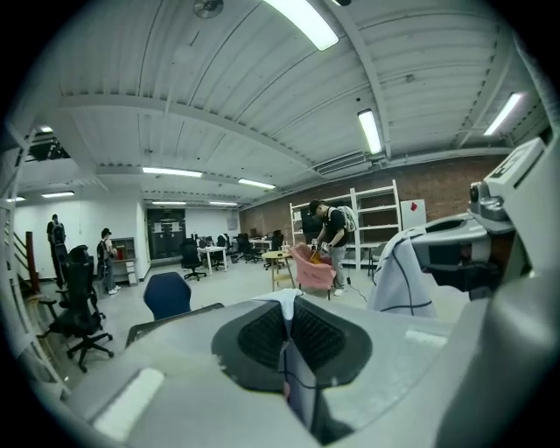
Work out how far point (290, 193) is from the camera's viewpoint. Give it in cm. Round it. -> About 474 cm.
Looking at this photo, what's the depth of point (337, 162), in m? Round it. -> About 2.86 m.
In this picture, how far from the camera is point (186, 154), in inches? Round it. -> About 83 in.
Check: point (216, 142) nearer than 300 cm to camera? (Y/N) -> Y.
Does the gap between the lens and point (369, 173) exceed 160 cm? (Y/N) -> Y.
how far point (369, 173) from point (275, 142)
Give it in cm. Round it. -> About 255 cm.
